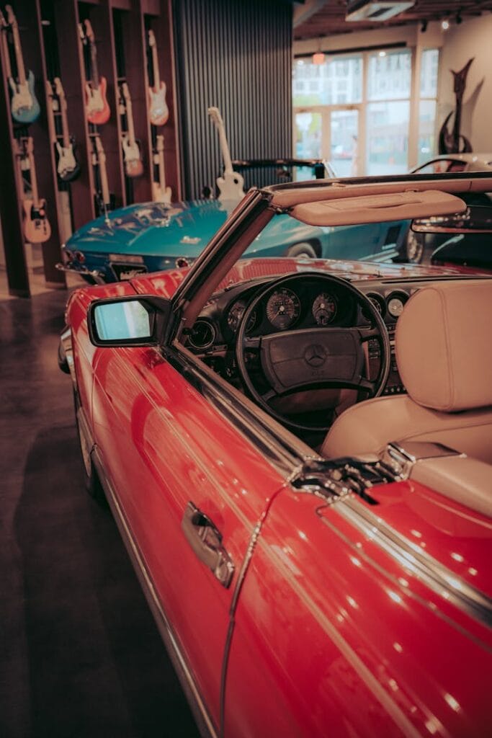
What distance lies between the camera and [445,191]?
1.50 m

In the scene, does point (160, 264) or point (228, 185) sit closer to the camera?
point (160, 264)

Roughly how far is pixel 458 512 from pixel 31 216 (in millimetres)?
7877

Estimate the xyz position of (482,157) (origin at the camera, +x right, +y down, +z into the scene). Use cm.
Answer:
(233, -209, 658)

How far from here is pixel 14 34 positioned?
7.62 m

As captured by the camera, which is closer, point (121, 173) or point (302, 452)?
point (302, 452)

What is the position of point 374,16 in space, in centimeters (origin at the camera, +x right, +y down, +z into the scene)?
(175, -481, 909)

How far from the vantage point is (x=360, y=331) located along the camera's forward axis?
91.9 inches

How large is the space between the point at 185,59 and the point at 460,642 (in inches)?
391

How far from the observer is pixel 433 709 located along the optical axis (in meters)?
0.71

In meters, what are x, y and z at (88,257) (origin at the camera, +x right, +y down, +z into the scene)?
(-1.28, -0.90, 5.41)

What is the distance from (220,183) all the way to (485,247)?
9.91 feet

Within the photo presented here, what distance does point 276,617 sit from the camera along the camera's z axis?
0.92 metres

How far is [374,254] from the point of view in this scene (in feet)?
20.4

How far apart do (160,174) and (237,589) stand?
9.05m

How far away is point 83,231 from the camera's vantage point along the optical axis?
5703 millimetres

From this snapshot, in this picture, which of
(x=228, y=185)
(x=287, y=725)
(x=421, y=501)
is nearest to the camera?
(x=287, y=725)

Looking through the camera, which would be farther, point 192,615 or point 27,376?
point 27,376

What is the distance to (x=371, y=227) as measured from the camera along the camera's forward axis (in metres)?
6.08

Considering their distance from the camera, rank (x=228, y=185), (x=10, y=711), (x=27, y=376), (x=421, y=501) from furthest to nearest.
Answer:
1. (x=228, y=185)
2. (x=27, y=376)
3. (x=10, y=711)
4. (x=421, y=501)

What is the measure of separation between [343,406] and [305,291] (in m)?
0.44

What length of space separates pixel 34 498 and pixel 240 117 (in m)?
8.89

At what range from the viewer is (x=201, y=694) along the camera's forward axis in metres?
1.23
